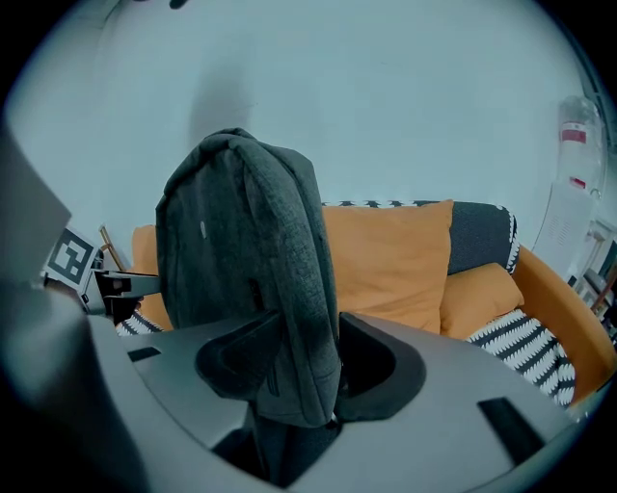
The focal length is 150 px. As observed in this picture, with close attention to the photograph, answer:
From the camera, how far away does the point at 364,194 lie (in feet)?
1.24

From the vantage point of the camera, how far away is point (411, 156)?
318mm

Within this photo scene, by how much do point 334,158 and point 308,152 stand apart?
71 mm

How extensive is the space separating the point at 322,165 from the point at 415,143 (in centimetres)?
27.3

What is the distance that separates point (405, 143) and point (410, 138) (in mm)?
25

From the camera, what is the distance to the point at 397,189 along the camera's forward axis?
35.8 centimetres

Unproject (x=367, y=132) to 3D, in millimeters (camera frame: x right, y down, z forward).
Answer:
(156, -292, 311)

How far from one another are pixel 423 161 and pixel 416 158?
2.4cm

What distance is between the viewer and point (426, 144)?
298 millimetres

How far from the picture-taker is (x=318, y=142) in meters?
0.34

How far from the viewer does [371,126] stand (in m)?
0.30

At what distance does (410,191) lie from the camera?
353 millimetres

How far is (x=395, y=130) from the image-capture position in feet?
0.97

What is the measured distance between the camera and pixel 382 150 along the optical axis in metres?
0.32

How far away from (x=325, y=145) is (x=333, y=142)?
22 mm

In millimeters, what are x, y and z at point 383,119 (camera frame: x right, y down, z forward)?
(198, -328, 290)

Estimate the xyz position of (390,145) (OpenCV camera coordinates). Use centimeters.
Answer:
(22.1, -26.2, 31.5)
